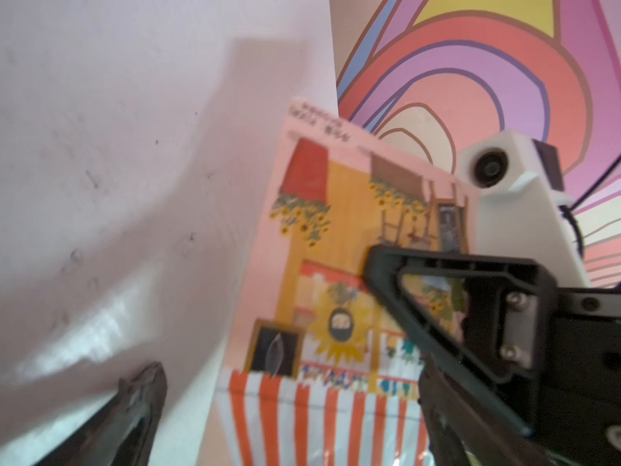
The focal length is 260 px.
What's the spatial distance between the surface at (395, 365) and the surface at (39, 399)? Roughly is fine.
=> 117 mm
What's the depth to the surface at (503, 371)? Roughly is fine.
=> 115 mm
How far away from the viewer does the surface at (363, 247) sit? Roughly is fine.
=> 115 mm
please estimate depth for the surface at (39, 399)
Roughly is fine.
=> 60 mm
Tell me whether the surface at (479, 424) is closer to the camera than the surface at (311, 158). (yes/no)
=> yes
Find the depth of the surface at (395, 365). Roughly is fine.
=> 113 mm
Camera-to-surface at (211, 212) range? Roughly is fine.
=> 111 mm
